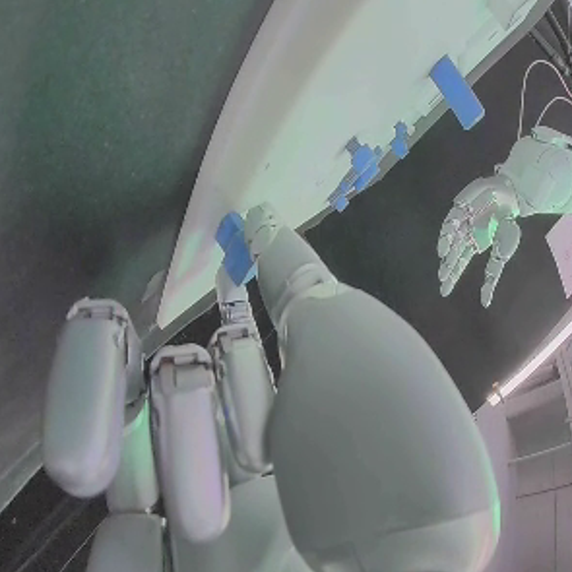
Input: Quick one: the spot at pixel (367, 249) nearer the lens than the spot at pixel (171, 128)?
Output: No
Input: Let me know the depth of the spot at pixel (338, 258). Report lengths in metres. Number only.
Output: 1.017
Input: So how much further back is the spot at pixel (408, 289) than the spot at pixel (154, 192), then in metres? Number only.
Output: 0.880
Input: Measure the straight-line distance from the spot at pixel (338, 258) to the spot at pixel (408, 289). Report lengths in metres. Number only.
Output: 0.297
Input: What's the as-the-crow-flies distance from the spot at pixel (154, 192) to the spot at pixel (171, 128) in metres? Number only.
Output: 0.022
